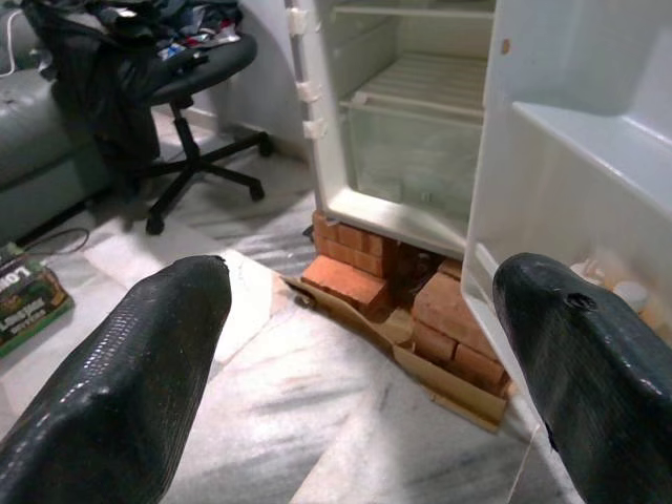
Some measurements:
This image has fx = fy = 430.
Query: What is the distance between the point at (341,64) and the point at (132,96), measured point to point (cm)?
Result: 57.2
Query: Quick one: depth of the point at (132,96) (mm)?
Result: 1068
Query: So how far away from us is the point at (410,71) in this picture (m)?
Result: 0.916
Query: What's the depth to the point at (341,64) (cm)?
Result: 84.9
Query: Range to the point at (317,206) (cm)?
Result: 100.0
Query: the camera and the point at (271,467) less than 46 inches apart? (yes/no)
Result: yes
